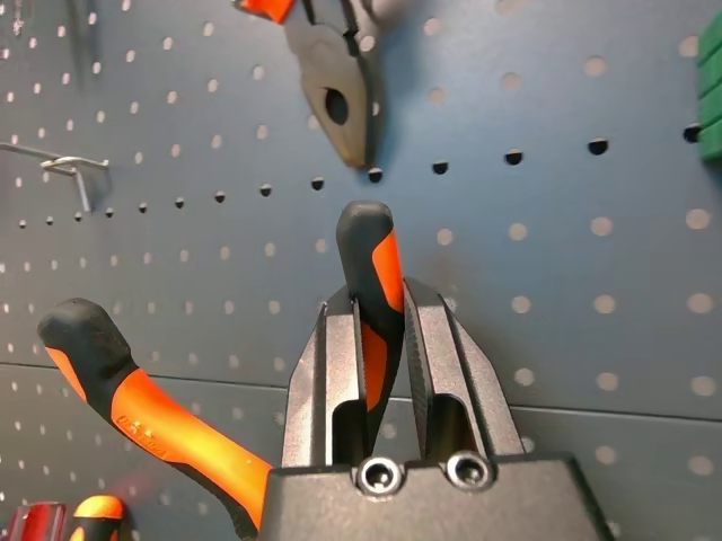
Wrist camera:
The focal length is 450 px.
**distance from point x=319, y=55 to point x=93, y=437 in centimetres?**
22.9

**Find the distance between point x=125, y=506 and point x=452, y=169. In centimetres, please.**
23.2

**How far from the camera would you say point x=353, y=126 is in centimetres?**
17.1

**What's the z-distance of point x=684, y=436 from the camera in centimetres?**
13.5

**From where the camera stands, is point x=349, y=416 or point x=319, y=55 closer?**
point x=349, y=416

